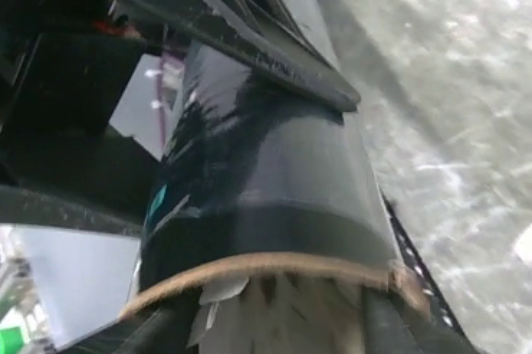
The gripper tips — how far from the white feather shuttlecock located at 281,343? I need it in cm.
1.6 cm
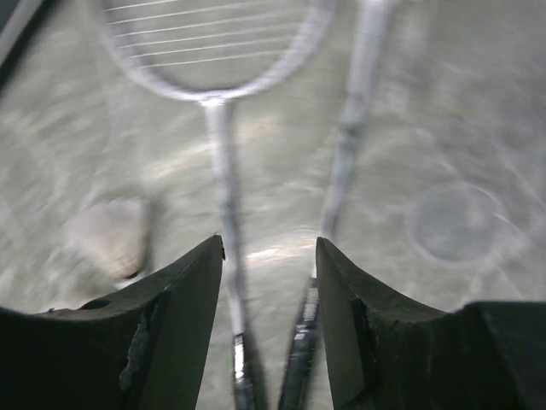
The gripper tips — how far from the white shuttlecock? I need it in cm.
25.0 cm
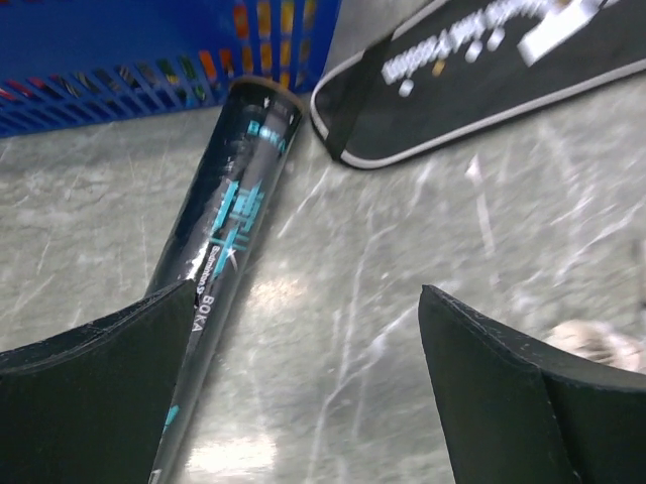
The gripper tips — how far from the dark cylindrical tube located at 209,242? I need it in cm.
16.4 cm
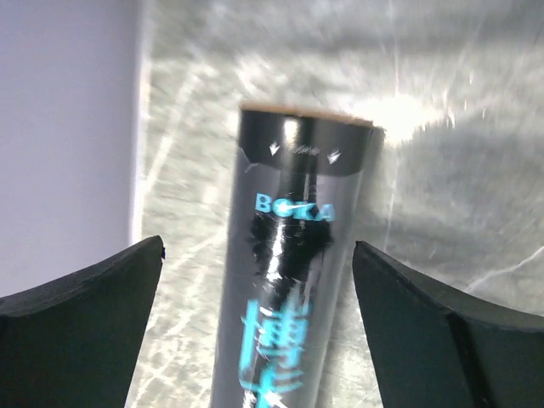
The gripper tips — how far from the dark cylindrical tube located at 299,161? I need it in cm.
4.3 cm
